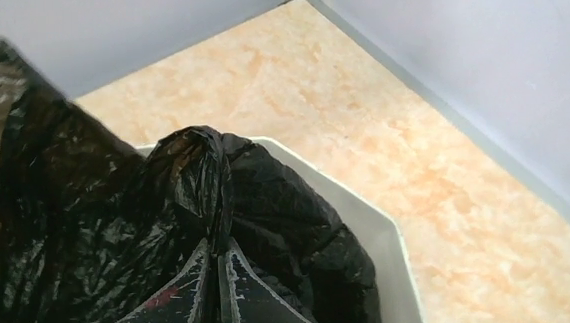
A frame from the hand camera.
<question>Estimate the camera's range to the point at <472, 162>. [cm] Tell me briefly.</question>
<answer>The point at <472, 162> is at a depth of 60.4 cm.</answer>
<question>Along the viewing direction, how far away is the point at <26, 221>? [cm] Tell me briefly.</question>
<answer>The point at <26, 221> appears at a camera distance of 18.6 cm.</answer>
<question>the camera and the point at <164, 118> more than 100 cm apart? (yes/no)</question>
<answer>no</answer>
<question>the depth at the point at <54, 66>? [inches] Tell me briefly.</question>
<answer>The z-distance from the camera to the point at <54, 66> is 26.2 in.</answer>
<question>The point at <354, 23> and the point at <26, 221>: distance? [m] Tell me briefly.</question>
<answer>The point at <354, 23> and the point at <26, 221> sit about 0.680 m from each other.</answer>
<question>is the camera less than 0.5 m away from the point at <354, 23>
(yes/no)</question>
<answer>no</answer>
